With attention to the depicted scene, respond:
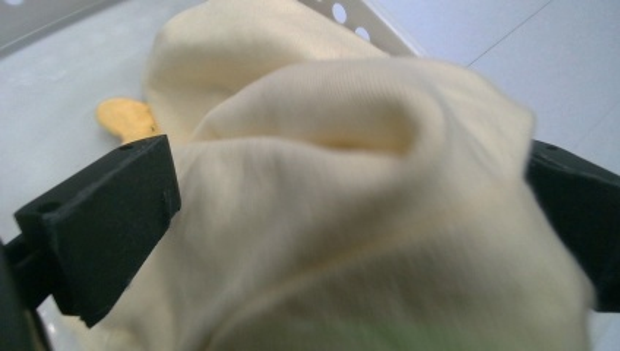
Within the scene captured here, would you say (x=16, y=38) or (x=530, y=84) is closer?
(x=16, y=38)

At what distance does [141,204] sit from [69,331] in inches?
4.60

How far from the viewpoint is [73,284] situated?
54 millimetres

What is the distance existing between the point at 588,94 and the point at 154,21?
31.2cm

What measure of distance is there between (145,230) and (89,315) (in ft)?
0.064

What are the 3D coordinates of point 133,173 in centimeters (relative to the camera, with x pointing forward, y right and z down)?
(6.8, -3.8, -0.1)

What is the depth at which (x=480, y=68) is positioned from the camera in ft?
0.744

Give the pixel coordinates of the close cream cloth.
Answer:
(351, 220)

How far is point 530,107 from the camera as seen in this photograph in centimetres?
22.3

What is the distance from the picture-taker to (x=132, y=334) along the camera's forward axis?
0.452 feet

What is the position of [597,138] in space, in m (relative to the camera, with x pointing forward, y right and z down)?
(0.224, 0.204, -0.027)

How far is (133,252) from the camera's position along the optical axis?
68 mm

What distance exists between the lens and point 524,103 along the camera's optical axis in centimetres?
22.4

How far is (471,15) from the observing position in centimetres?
24.0

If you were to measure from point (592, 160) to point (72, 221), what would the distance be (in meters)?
0.288

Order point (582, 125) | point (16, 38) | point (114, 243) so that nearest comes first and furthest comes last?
point (114, 243) → point (16, 38) → point (582, 125)

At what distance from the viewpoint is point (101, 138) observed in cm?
17.8

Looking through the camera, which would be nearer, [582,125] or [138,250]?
[138,250]
